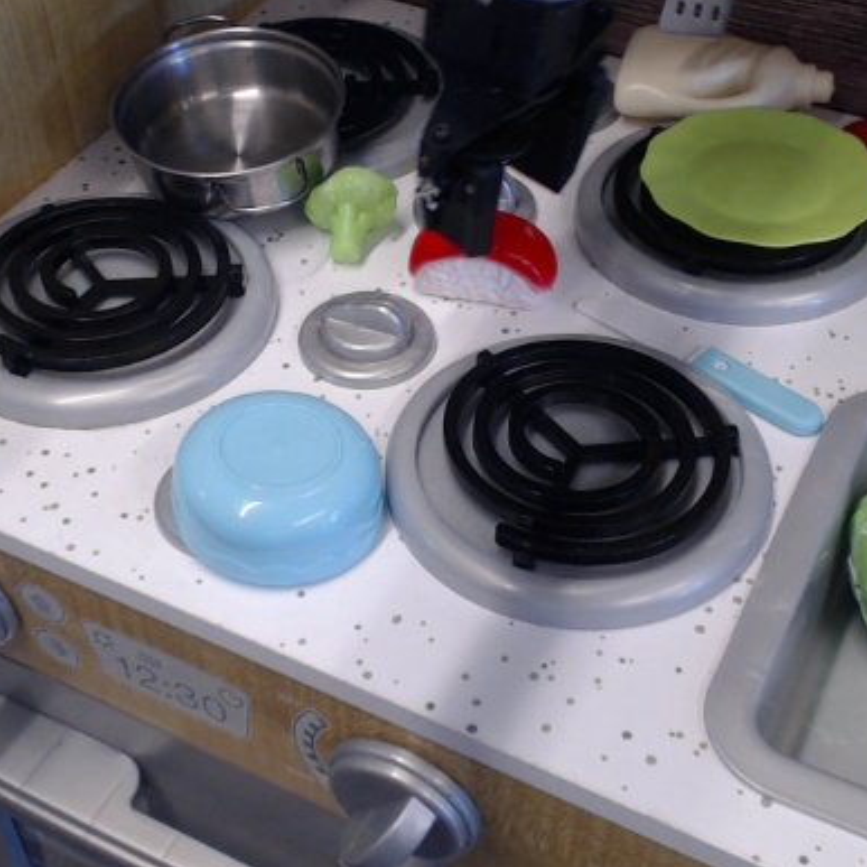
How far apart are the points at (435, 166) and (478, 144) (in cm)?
1.8
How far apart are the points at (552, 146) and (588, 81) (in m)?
0.035
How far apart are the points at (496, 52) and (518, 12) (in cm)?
2.1
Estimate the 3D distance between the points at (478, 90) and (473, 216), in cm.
4.3
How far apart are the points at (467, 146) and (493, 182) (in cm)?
1.6
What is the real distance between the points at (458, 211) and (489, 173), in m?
0.033
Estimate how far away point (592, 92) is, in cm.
50.1
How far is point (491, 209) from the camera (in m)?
0.487
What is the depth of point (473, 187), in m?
0.469
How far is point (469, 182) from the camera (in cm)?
46.9
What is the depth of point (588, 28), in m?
0.492
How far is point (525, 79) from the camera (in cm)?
45.7
